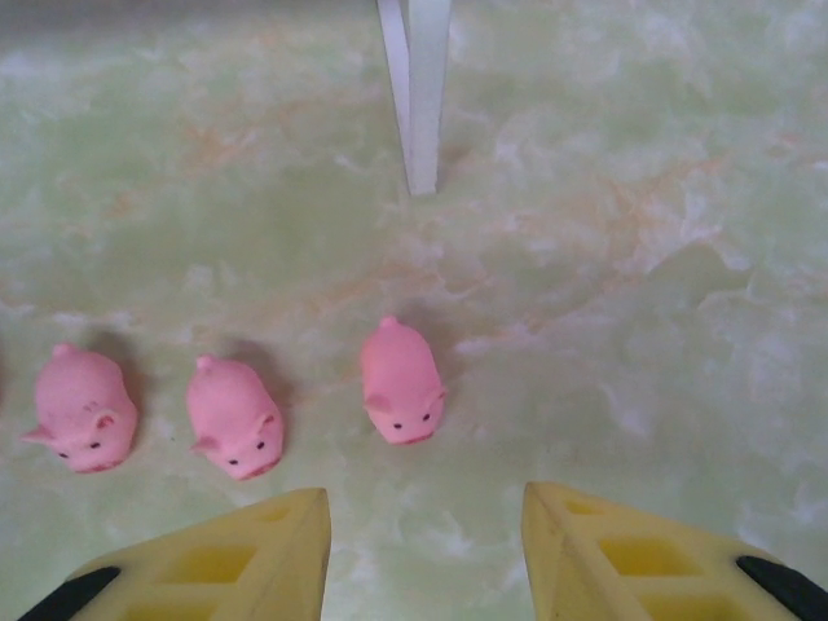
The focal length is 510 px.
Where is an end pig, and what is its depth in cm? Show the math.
Pixel: (403, 381)
Opposite edges: (379, 326), (420, 440)
Apparent size = √((420 − 379)² + (440 − 326)²) = 121 px
True size ≈ 4.7 cm
Depth = focal length × true size / apparent size = 510 × 4.7 / 121 = 19.8 cm
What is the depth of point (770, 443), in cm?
20.9
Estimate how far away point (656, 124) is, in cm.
25.7
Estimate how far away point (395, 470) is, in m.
0.204
